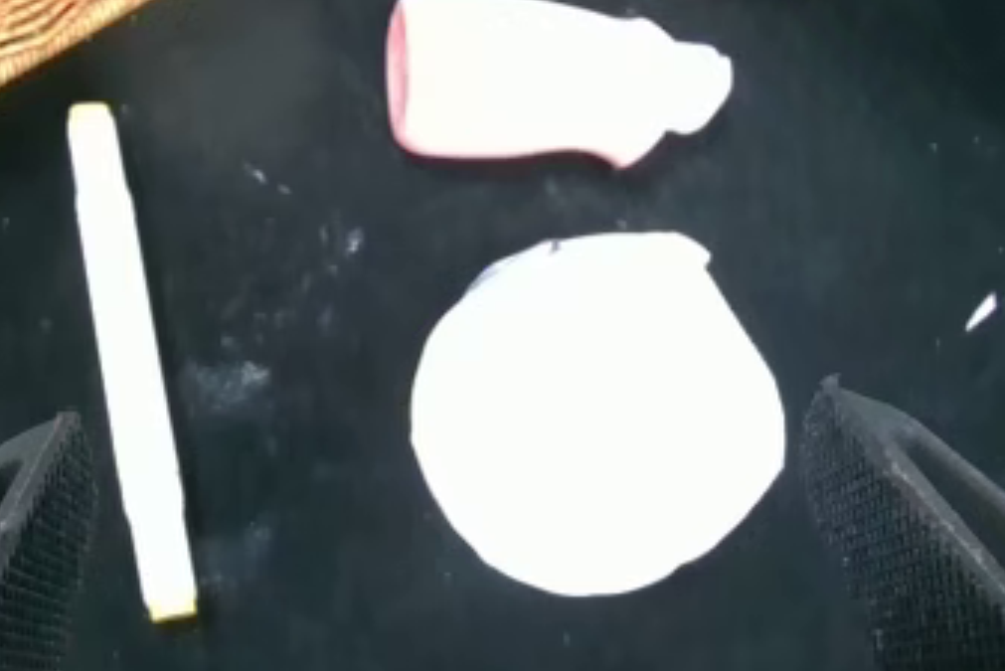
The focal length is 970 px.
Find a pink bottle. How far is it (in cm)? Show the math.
Position in the image: (523, 76)
Endpoints: (554, 150), (561, 4)
Size in the image = √((561 − 554)² + (150 − 4)²) = 146 px
Real size ≈ 4.9 cm
Depth = focal length × real size / size in the image = 970 × 4.9 / 146 = 32.6 cm
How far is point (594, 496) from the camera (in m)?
0.260
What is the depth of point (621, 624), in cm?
28.8
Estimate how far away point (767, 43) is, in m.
0.364
